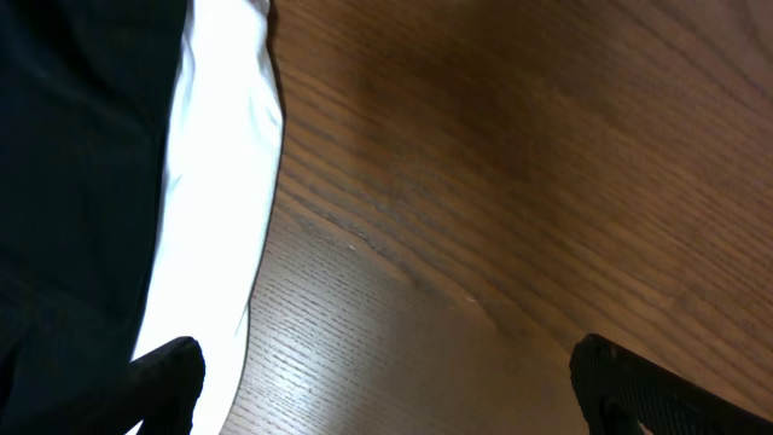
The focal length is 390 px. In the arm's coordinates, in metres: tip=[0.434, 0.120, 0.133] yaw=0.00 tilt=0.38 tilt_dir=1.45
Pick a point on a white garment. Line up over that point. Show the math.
White garment: at (224, 145)
Where the gripper would land: (376, 254)
Offset right in the image: about -0.086 m
Offset up in the image: about 0.063 m
Image right, in the arm's axes = (cos(yaw), sin(yaw)) = (cos(0.00), sin(0.00)) = (1.000, 0.000)
Image up, in the arm's axes = (-sin(yaw), cos(yaw)) = (0.000, 1.000)
Move = offset right * image right + offset up * image up = -0.086 * (1.000, 0.000) + 0.063 * (0.000, 1.000) = (-0.086, 0.063) m
Target = tip + move = (0.434, 0.120) + (-0.086, 0.063) = (0.348, 0.183) m
Distance to move = sqrt((-0.086)^2 + 0.063^2) = 0.107 m
Lined up before moving (within 0.02 m)? 0.107 >= 0.02, so no
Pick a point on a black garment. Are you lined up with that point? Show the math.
Black garment: at (89, 50)
Where the gripper would land: (376, 254)
Offset right in the image: about -0.149 m
Offset up in the image: about 0.110 m
Image right, in the arm's axes = (cos(yaw), sin(yaw)) = (cos(0.00), sin(0.00)) = (1.000, 0.000)
Image up, in the arm's axes = (-sin(yaw), cos(yaw)) = (0.000, 1.000)
Move = offset right * image right + offset up * image up = -0.149 * (1.000, 0.000) + 0.110 * (0.000, 1.000) = (-0.149, 0.110) m
Target = tip + move = (0.434, 0.120) + (-0.149, 0.110) = (0.285, 0.230) m
Distance to move = sqrt((-0.149)^2 + 0.110^2) = 0.185 m
Lined up (within 0.02 m)? 0.185 >= 0.02, so no
